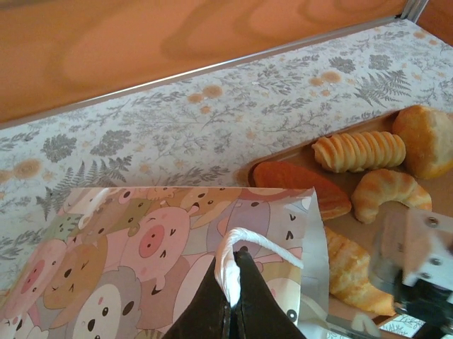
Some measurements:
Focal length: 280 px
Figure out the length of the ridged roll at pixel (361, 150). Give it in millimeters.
The true length of the ridged roll at pixel (361, 150), not its pixel size, is 146 mm.
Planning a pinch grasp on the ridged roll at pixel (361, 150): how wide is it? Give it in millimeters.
To grasp the ridged roll at pixel (361, 150), the gripper must open about 63 mm.
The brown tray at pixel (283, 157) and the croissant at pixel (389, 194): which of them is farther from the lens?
Looking at the brown tray at pixel (283, 157) and the croissant at pixel (389, 194), the one further back is the brown tray.
